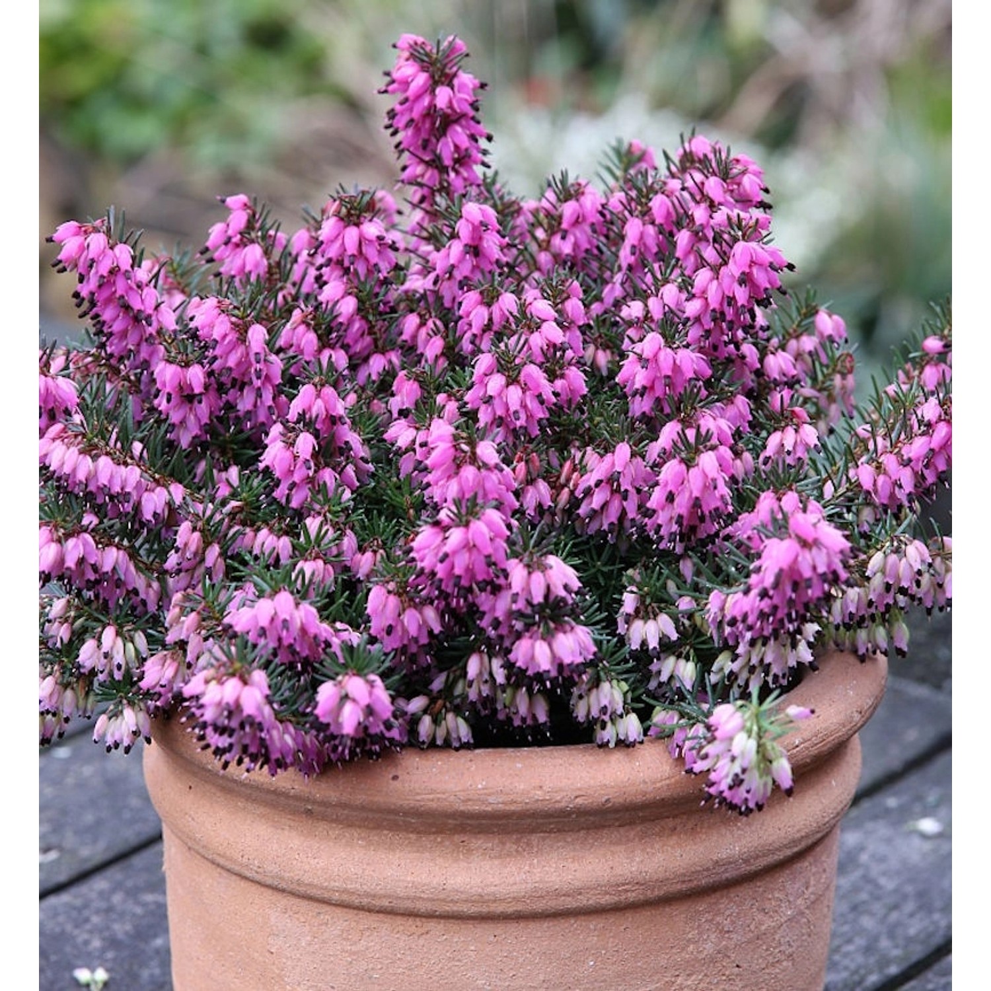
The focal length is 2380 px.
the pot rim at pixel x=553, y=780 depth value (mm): 699
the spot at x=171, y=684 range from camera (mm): 721
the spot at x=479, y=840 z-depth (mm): 706
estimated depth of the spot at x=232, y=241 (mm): 790
